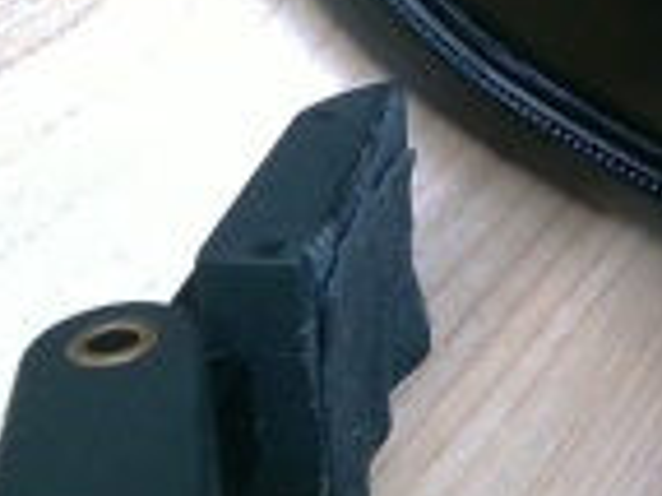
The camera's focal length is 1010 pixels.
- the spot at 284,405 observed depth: 8 centimeters.
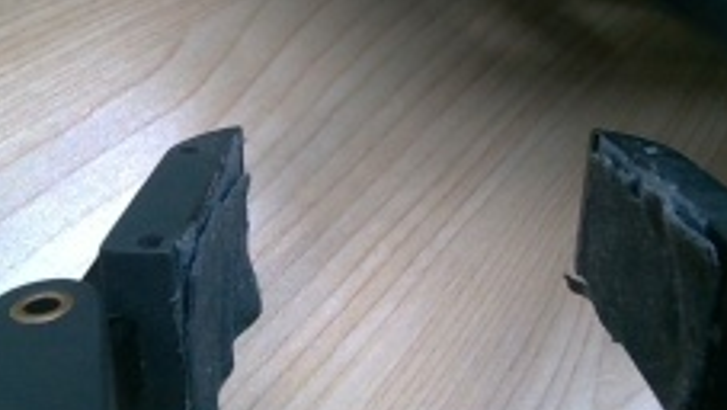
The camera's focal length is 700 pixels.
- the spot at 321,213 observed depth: 16 centimeters.
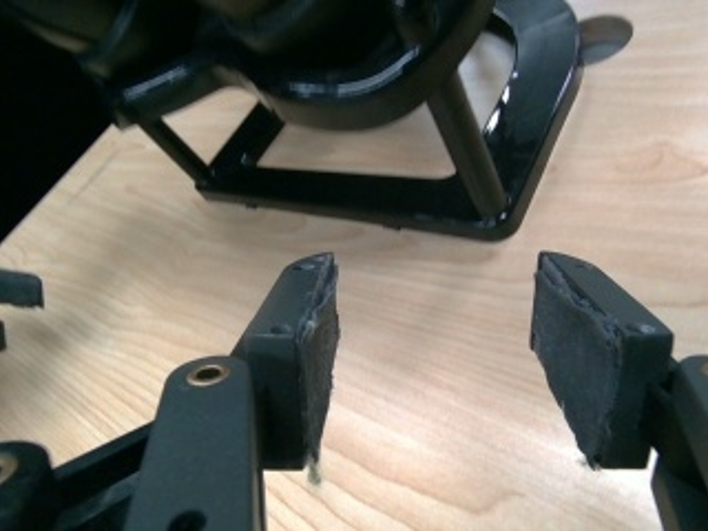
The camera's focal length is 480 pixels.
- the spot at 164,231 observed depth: 40 centimeters.
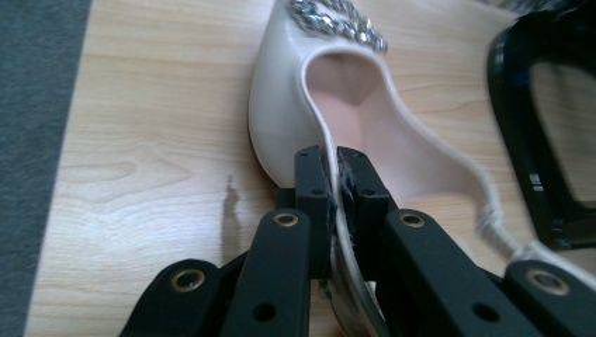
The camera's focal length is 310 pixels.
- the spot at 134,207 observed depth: 14 centimeters.
